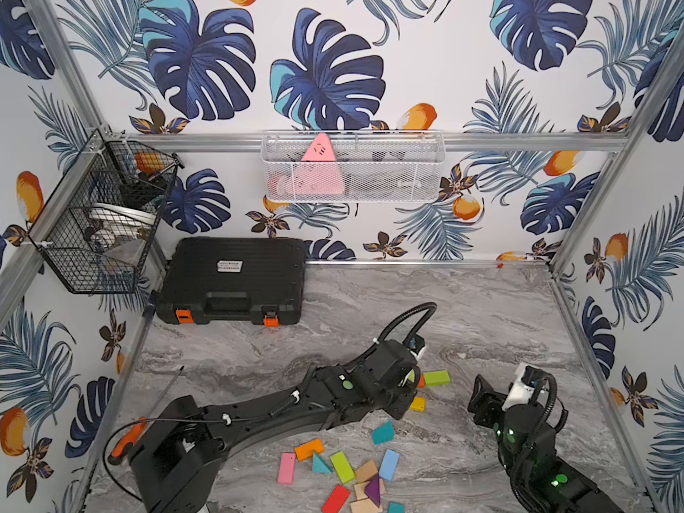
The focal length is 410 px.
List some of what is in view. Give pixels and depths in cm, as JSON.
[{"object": "lime green block", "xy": [346, 474], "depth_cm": 84.9}, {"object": "purple triangle block", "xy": [373, 488], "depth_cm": 80.8}, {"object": "small teal block", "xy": [319, 466], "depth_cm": 84.5}, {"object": "black wire basket", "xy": [96, 233], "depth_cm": 84.8}, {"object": "black tool case", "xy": [215, 280], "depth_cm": 112.1}, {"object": "white wire shelf basket", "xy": [326, 167], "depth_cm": 93.4}]
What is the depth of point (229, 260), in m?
1.139
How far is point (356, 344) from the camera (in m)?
1.062
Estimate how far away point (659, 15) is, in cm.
77.5
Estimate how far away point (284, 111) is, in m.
0.916
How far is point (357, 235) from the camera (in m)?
1.207
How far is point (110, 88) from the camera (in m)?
0.870
